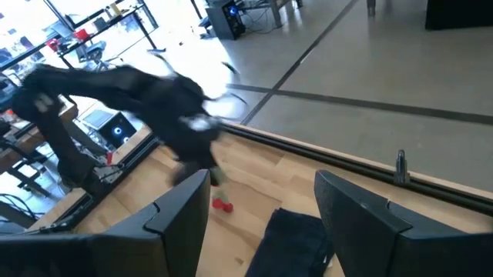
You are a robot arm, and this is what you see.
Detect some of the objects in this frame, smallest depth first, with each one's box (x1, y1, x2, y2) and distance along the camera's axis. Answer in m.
- black folded cloth: [246, 209, 334, 277], 0.458 m
- red ball: [223, 203, 233, 213], 0.576 m
- red ball: [212, 198, 224, 209], 0.591 m
- black computer tower: [206, 0, 245, 40], 3.546 m
- red cup: [74, 28, 89, 40], 3.940 m
- black office chair: [198, 16, 213, 39], 4.277 m
- black desk: [59, 4, 156, 68], 4.406 m
- black office chair: [75, 41, 123, 72], 4.538 m

